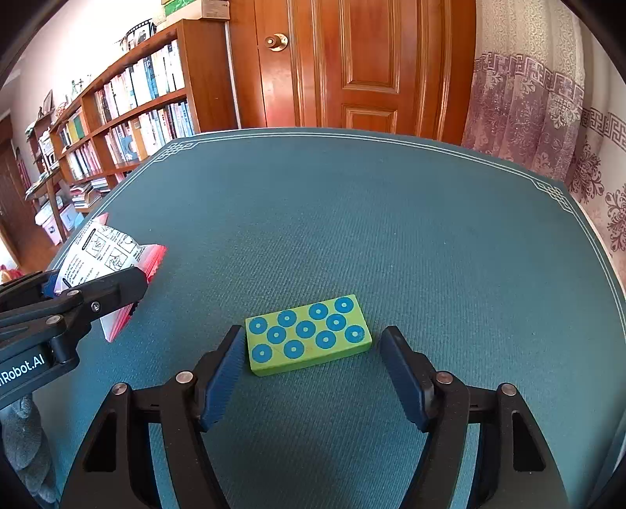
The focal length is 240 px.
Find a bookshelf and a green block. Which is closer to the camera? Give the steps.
Bookshelf: pixel (207, 92), depth ~ 59.8 cm
Green block: pixel (318, 333), depth ~ 11.3 cm
Comparison: 11.3 < 59.8
Answer: green block
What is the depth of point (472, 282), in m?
0.140
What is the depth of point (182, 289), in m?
0.152
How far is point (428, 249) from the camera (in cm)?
16.1
